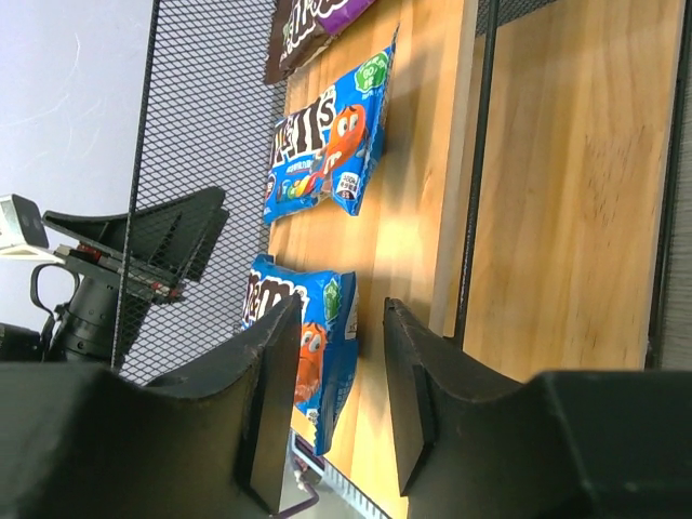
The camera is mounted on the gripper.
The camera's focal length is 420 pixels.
shallower of the plank at (416, 162) and point (123, 58): plank at (416, 162)
range the plank at (416, 162) to point (404, 325) (cm): 7.0
est. distance point (123, 58) to point (207, 98) (cm): 13.6
more distant of point (547, 162) / point (674, 274): point (547, 162)
